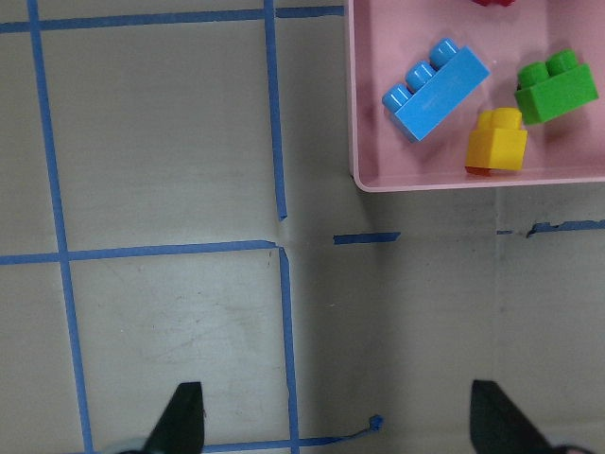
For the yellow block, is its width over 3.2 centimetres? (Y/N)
Y
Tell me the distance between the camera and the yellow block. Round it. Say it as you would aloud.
forty-one centimetres
